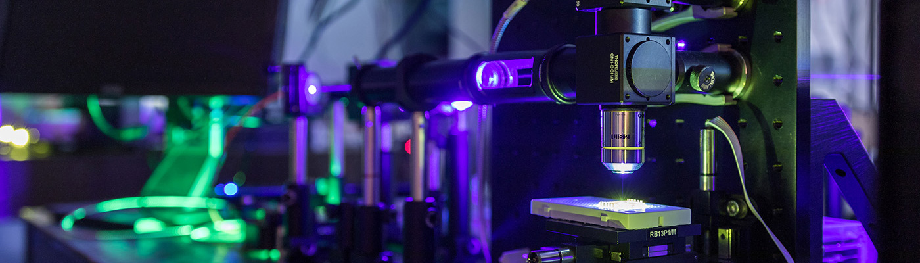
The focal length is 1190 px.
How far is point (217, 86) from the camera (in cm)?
111.9
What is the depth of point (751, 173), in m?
0.730
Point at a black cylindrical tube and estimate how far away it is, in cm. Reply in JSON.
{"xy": [471, 76], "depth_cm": 78.6}
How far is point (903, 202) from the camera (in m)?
0.747
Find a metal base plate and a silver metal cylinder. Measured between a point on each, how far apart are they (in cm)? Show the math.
Metal base plate: at (609, 214), depth ≈ 66.9 cm
Silver metal cylinder: at (372, 156), depth ≈ 97.0 cm
Gap in the image plane ≈ 15.8 cm
Depth gap = 97.0 - 66.9 = 30.1 cm
Total distance = sqrt(gap in the image plane^2 + depth gap^2) = sqrt(15.8^2 + 30.1^2) = 34.0 cm
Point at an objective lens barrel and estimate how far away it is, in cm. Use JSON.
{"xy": [623, 139], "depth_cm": 66.6}
